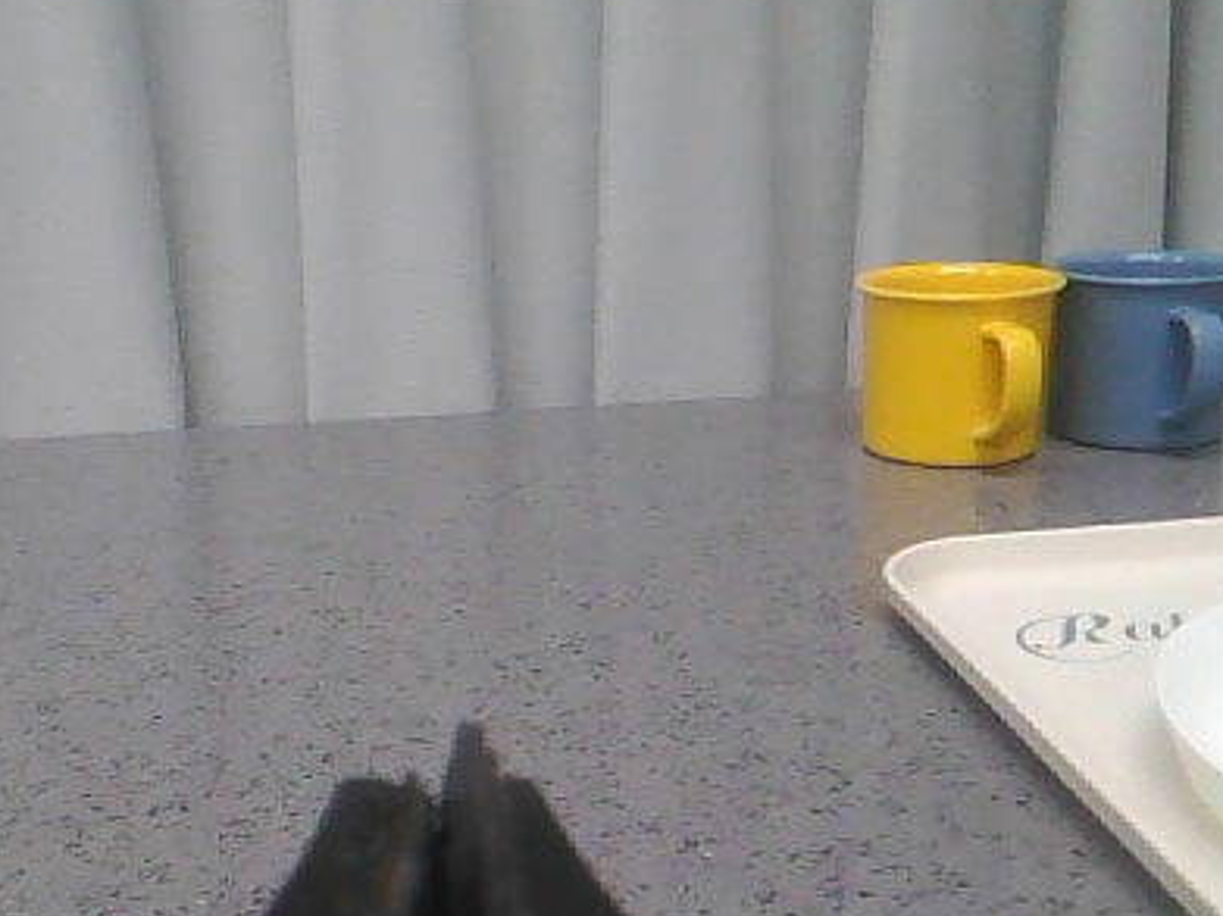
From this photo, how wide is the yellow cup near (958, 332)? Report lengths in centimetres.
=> about 7.1cm
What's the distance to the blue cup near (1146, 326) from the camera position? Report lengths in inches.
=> about 23.0in
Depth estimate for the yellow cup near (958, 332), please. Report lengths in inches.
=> about 22.5in
